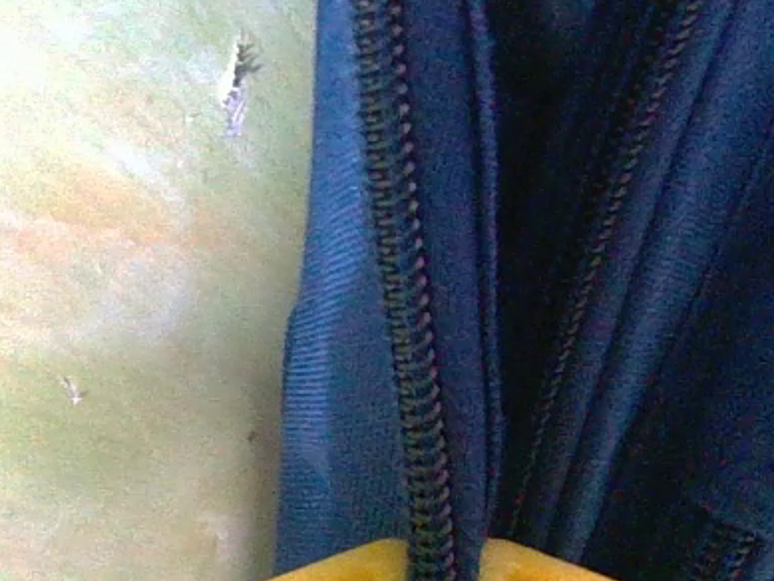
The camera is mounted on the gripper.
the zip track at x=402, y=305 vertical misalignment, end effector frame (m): up: 0.036
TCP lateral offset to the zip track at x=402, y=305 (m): left: 0.004
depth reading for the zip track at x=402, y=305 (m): 0.072
